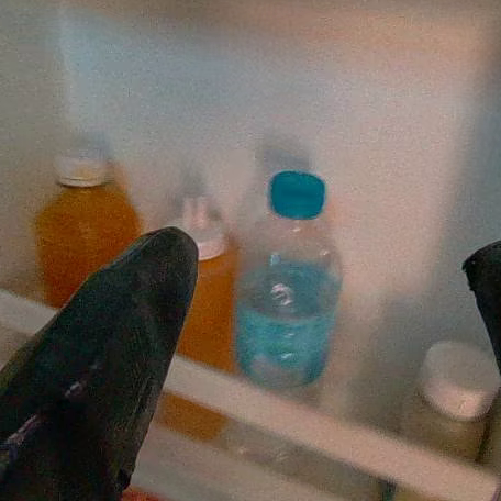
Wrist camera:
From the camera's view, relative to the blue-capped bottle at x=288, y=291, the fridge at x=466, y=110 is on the right.
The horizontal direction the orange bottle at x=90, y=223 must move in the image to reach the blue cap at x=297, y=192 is right.
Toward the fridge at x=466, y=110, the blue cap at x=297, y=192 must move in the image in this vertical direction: up.
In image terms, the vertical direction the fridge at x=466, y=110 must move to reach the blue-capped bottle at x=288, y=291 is down.
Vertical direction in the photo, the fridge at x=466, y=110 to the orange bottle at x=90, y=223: down.
